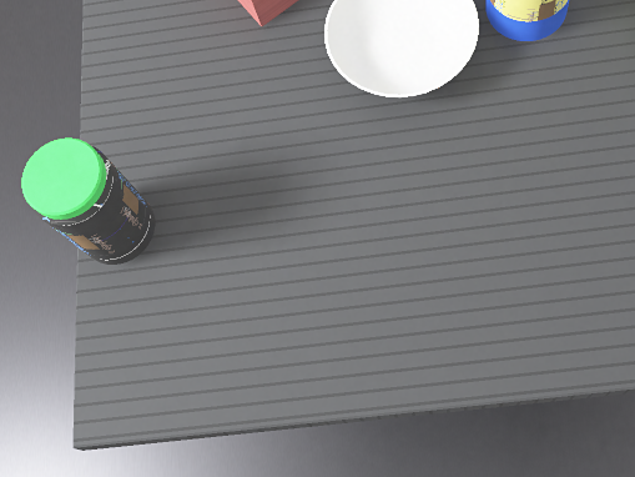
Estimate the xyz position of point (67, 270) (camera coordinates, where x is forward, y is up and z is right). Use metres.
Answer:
(1.691, -0.058, -0.461)

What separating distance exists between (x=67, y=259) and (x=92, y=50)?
0.73 metres

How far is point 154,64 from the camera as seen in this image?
3.362ft

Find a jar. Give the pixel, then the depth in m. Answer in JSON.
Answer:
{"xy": [87, 201], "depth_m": 0.814}

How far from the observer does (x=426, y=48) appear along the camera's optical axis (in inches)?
38.41

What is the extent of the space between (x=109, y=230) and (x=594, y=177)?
0.48m

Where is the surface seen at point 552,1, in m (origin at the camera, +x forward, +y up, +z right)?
(0.898, 0.239, 0.237)

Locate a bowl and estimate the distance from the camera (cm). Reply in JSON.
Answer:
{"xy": [401, 30], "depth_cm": 98.7}

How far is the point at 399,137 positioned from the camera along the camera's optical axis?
951 mm

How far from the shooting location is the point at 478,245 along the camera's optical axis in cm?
90.2

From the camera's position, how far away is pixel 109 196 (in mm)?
835

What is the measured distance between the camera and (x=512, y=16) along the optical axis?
92.8 cm

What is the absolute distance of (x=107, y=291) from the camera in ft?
3.10

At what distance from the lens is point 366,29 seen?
0.99 metres
